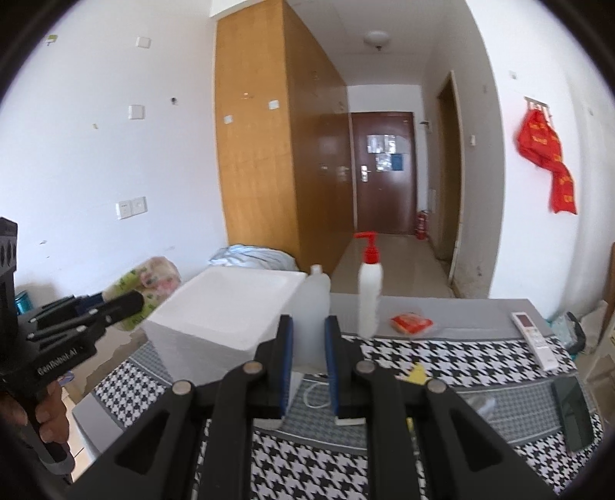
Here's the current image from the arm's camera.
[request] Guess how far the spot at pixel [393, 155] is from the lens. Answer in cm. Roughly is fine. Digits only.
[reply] 328
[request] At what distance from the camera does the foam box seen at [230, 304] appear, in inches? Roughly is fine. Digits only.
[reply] 11
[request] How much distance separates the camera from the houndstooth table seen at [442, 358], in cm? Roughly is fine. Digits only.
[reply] 34
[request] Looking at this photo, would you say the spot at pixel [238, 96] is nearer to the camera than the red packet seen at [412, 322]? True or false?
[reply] false
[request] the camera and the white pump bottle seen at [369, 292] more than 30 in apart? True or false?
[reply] false
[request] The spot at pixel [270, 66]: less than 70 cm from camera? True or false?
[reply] false
